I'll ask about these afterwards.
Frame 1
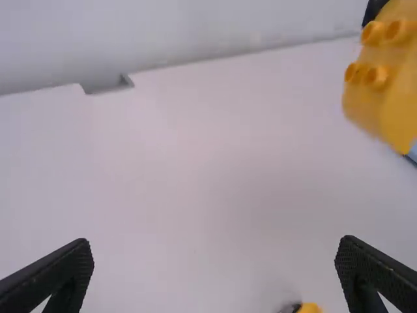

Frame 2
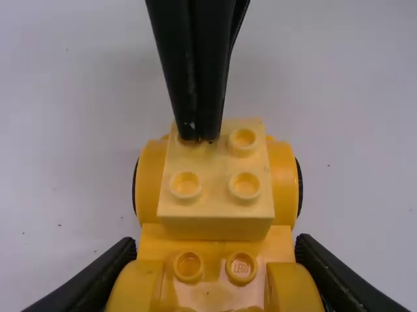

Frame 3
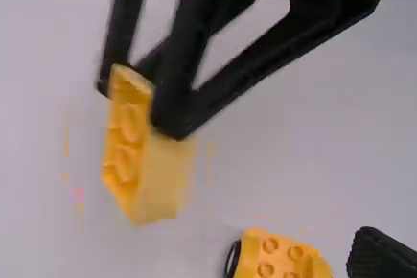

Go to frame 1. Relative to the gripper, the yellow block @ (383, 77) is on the right.
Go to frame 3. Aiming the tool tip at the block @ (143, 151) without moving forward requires 1 centimetre left and 1 centimetre up.
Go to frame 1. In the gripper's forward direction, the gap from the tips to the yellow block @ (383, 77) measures 3 centimetres.
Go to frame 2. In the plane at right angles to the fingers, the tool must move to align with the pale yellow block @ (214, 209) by 0 centimetres left and 3 centimetres up.
